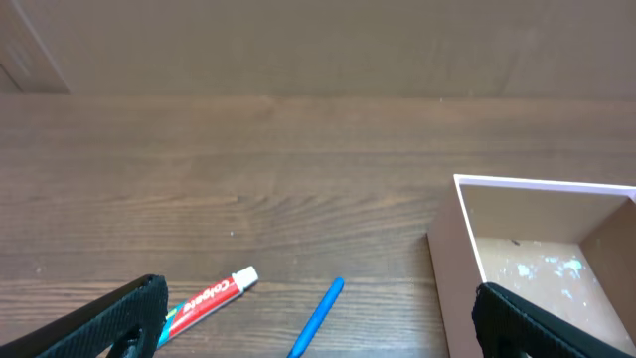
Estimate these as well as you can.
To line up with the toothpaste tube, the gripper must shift left.
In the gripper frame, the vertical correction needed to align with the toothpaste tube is 177 mm down.
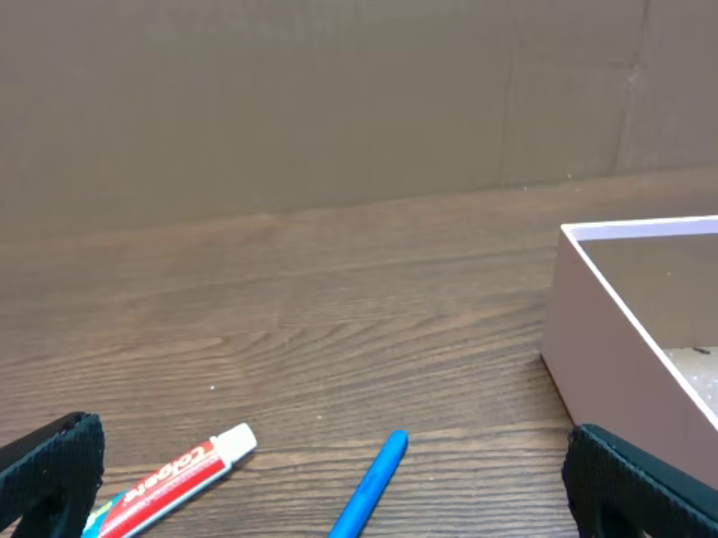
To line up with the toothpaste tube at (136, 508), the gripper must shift left.
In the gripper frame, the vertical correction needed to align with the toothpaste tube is 156 mm down.
